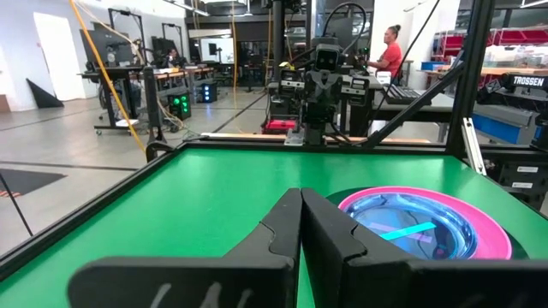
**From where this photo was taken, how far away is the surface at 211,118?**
Looks like 4.473 m.

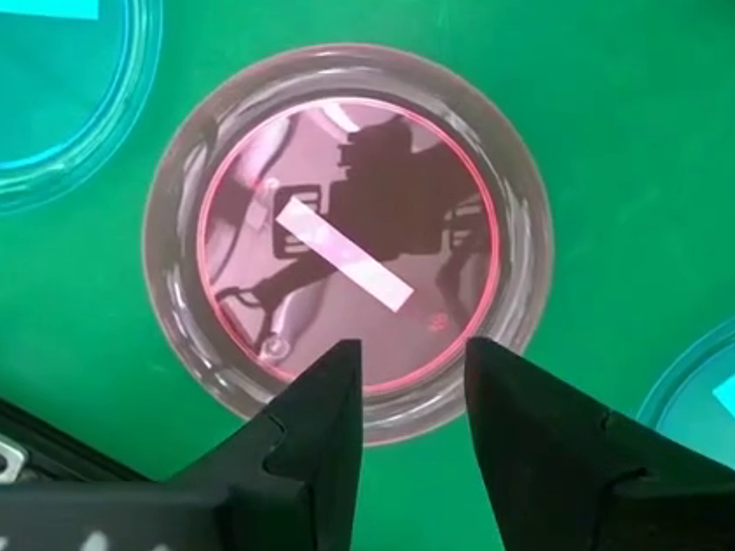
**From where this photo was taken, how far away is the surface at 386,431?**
Looks like 0.248 m.

